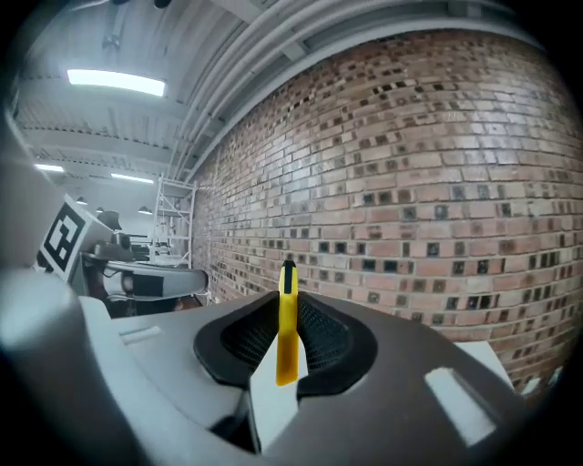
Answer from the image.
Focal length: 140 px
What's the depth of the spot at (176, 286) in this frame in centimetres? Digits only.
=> 10.6
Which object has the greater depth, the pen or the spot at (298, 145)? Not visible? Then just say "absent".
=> spot at (298, 145)
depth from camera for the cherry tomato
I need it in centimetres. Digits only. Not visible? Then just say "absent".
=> absent
